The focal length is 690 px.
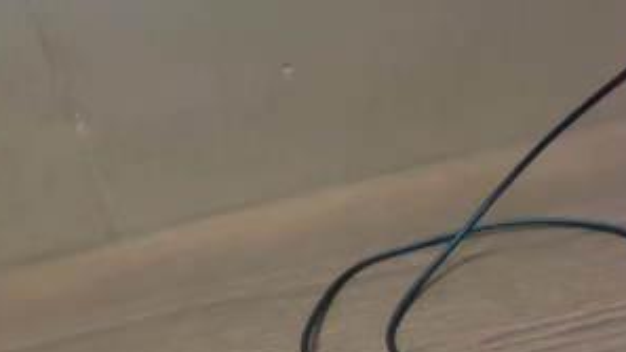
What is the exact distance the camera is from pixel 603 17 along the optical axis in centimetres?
60.6

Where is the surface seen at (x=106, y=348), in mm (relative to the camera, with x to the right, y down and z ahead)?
(-147, 123, 464)

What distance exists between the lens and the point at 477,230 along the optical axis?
509mm

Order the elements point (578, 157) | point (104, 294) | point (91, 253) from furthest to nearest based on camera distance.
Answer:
point (91, 253) → point (578, 157) → point (104, 294)

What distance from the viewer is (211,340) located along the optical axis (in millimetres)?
447

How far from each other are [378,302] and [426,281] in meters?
0.036

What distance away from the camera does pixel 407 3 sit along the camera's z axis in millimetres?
591

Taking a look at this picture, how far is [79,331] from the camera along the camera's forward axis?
49.3cm

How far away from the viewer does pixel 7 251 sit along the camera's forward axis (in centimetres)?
63.4

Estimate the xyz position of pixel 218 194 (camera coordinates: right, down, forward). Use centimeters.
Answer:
(-8.9, 1.8, 63.1)

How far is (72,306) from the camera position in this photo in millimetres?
530

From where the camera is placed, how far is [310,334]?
1.420 feet

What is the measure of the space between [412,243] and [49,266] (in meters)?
0.334

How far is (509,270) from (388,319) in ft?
0.280

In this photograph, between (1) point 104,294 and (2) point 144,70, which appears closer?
(1) point 104,294

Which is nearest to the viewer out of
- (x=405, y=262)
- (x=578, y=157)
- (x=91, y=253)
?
(x=405, y=262)

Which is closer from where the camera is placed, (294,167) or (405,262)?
(405,262)

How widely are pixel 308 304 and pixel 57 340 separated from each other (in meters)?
0.193

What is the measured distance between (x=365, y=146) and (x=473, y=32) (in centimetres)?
12.7

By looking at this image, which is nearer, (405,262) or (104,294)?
(405,262)

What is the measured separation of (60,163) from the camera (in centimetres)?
61.0

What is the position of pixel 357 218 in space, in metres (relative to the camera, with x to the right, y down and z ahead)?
(0.034, 0.035, 0.566)

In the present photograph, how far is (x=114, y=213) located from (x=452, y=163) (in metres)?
0.309
